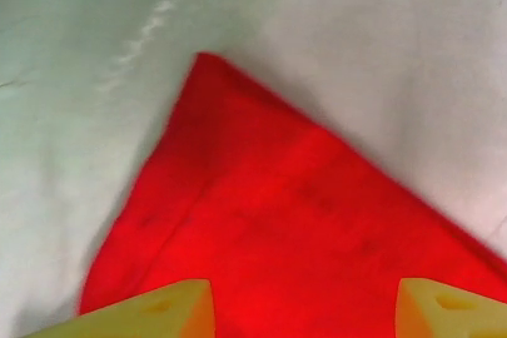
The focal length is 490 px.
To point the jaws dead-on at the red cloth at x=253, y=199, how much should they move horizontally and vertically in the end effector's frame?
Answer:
1.2 cm to the left, 0.2 cm up
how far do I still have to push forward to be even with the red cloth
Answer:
Around 3.1 cm
